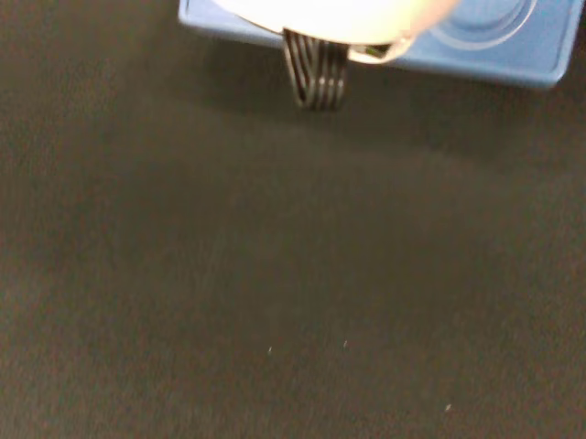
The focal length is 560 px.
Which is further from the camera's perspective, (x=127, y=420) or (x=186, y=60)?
(x=186, y=60)

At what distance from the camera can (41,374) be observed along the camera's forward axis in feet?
0.758

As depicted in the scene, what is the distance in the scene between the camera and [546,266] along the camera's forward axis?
218mm

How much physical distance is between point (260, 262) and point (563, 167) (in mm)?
129

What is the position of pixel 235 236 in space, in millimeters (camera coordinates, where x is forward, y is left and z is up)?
(237, 25, -7)

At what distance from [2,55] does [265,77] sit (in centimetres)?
13.4

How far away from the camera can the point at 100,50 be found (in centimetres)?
27.2

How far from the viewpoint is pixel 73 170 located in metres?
0.256

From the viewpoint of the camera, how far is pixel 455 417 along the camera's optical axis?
20.7cm

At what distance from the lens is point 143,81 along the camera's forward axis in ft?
0.868

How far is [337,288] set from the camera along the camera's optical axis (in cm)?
22.6

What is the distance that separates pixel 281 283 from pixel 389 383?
5.7cm

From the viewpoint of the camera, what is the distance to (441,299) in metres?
0.219

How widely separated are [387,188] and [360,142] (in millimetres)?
24

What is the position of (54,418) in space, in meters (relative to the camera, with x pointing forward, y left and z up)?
(0.225, 0.096, -0.079)

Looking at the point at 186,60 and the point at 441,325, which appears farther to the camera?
the point at 186,60

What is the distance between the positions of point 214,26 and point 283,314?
0.130m

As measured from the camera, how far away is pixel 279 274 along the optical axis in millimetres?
230

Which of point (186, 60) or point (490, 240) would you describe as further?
point (186, 60)

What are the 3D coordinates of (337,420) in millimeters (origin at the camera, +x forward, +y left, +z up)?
(211, -16, -75)

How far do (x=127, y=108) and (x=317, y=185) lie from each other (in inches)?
3.84
